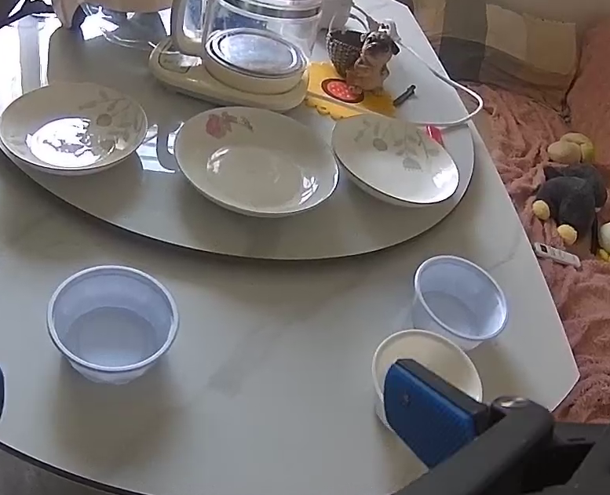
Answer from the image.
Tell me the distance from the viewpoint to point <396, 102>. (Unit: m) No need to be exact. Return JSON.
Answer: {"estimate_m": 0.96}
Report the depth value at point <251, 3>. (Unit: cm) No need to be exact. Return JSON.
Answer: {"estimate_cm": 71}
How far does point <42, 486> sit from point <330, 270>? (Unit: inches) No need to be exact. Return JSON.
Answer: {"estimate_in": 28}
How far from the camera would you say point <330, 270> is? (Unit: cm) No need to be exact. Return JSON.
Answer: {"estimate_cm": 68}
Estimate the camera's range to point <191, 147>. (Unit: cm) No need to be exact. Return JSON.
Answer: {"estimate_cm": 72}
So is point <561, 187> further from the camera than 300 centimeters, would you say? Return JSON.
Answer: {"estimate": false}
